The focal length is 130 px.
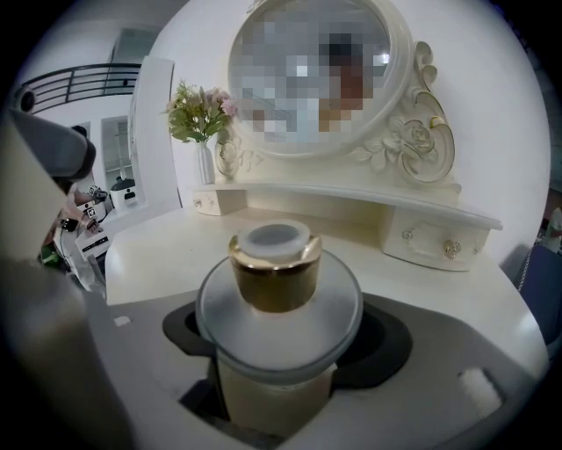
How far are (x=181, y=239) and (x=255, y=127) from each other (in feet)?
1.118

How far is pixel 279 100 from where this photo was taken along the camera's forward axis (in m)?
0.257

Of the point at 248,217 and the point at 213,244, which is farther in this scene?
the point at 248,217

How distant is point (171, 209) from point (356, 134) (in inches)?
43.40

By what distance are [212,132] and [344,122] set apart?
357mm

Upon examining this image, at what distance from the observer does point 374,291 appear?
0.387 ft

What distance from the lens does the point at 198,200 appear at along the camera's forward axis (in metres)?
0.362

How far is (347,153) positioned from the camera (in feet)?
0.765

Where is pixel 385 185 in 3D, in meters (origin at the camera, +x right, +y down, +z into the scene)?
(0.198, -0.072, 0.218)

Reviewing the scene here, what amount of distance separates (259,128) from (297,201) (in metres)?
0.232

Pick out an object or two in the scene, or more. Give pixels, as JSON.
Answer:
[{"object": "table", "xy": [158, 246]}, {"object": "gold-capped container", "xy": [277, 295]}]

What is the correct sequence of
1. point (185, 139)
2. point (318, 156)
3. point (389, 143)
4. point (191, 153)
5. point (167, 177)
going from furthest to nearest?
point (167, 177) → point (191, 153) → point (185, 139) → point (318, 156) → point (389, 143)

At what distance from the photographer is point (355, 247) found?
0.644ft

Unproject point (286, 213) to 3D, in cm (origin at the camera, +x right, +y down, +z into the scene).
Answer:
(0.8, -2.5, 35.0)

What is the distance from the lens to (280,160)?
315 mm

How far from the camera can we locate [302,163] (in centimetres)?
29.0

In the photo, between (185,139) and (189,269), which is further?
(185,139)

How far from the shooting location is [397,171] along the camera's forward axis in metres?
0.196
